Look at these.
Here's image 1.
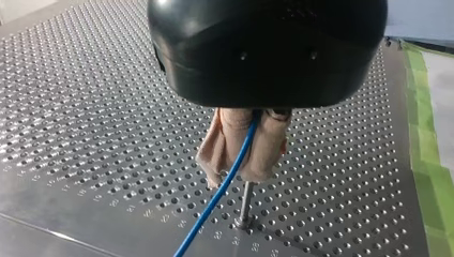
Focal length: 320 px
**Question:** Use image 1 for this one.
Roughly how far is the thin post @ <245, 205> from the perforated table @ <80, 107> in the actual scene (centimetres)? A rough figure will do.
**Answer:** about 30 cm

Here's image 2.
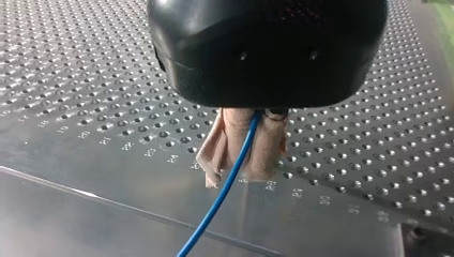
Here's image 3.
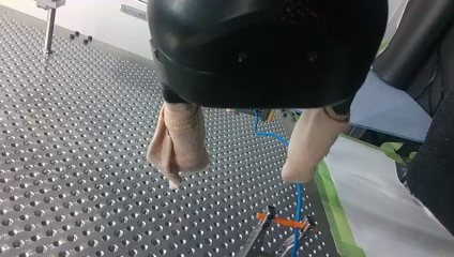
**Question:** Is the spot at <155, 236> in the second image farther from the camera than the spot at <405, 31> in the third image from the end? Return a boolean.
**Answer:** false

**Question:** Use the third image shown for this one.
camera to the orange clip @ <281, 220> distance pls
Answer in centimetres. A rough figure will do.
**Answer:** about 20 cm

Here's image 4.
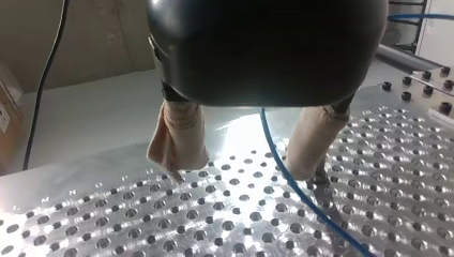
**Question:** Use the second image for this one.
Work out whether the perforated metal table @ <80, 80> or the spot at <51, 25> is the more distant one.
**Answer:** the spot at <51, 25>

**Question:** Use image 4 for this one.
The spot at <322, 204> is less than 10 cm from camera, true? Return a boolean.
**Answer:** false

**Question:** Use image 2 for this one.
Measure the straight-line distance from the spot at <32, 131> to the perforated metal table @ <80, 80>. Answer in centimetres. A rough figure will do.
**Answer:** about 9 cm

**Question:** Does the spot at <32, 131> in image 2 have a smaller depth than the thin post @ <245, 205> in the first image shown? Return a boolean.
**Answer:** true

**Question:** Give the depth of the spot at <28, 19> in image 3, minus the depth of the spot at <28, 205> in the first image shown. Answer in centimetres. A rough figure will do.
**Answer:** 37 cm

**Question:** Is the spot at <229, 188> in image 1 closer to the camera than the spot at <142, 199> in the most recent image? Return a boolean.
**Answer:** false

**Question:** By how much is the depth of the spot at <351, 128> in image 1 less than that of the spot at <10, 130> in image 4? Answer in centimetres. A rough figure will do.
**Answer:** 131 cm

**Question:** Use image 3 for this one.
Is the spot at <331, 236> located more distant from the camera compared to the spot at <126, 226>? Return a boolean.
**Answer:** true

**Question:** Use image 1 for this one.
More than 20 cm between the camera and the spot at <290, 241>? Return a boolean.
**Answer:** true

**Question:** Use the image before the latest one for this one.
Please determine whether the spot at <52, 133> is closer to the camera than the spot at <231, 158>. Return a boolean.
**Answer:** true

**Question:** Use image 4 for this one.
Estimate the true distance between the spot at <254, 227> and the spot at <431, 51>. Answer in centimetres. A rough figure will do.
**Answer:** about 181 cm

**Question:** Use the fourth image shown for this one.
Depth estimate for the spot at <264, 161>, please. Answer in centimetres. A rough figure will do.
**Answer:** about 28 cm

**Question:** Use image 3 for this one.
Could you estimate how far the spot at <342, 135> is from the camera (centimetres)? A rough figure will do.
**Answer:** about 88 cm

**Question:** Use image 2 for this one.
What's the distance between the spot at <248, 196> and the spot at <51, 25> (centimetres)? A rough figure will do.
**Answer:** about 38 cm

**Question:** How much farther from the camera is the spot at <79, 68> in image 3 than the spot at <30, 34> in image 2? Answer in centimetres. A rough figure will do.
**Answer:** 21 cm

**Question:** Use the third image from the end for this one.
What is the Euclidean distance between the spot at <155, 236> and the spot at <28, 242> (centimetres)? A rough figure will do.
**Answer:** about 7 cm

